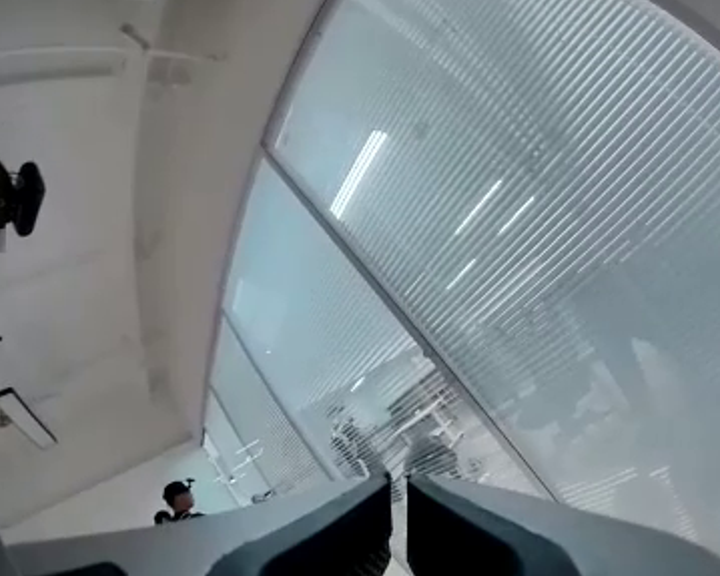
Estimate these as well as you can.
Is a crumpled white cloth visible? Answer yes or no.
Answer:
no
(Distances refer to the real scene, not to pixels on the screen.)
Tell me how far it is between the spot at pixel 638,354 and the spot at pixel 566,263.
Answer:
It comes to 0.247 meters.
